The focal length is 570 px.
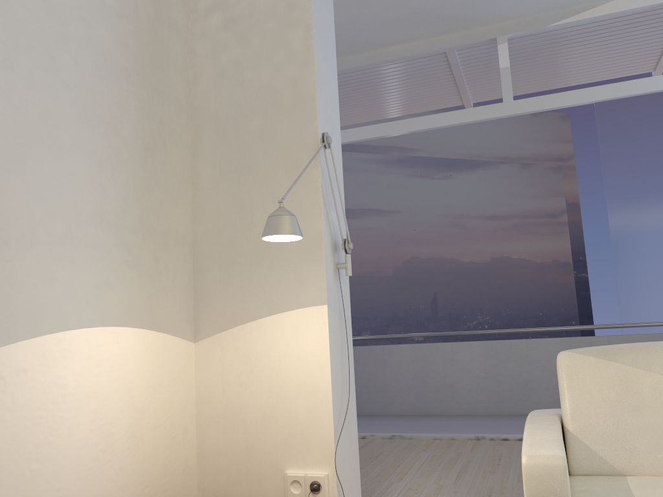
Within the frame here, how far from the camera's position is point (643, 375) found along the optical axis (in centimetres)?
223

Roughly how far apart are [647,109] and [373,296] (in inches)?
225

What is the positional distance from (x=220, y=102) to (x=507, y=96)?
301 centimetres

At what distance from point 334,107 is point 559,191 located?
9.56 meters

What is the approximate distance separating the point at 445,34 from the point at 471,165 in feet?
19.0

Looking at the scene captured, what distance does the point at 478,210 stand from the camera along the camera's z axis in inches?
421

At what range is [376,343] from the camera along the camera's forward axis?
9.58 meters

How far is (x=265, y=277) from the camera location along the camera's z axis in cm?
276

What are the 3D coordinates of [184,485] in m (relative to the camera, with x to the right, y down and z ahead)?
(-0.68, 1.09, 2.65)

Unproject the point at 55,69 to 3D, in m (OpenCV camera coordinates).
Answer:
(-1.04, -0.67, 2.16)

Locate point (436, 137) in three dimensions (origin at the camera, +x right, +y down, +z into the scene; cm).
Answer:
(204, -215, 1112)

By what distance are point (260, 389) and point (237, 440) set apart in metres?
0.27

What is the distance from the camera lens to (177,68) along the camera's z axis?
2937 mm

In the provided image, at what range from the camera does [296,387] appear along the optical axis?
2.64m

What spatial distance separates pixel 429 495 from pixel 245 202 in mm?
1982

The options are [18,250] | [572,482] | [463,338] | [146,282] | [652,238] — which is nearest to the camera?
[18,250]

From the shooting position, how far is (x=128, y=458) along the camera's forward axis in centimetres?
232

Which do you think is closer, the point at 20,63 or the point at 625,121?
the point at 20,63

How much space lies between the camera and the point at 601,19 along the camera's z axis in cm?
495

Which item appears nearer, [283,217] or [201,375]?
[283,217]

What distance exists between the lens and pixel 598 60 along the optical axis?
5.74 metres

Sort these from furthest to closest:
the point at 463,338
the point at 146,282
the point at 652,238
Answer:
1. the point at 463,338
2. the point at 652,238
3. the point at 146,282

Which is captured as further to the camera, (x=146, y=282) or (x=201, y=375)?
(x=201, y=375)
